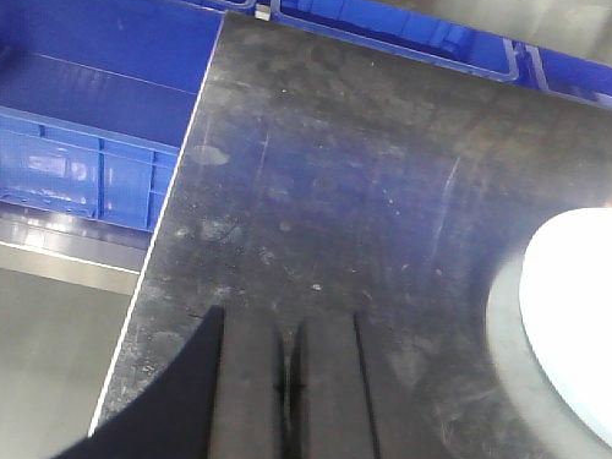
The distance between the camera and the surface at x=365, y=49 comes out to 20 inches.
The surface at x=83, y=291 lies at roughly 47 inches from the camera.
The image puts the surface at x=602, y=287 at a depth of 15 inches.
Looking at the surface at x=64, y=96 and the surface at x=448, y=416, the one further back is the surface at x=64, y=96.
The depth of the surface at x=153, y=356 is 11 inches.
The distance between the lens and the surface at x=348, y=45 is 20 inches.
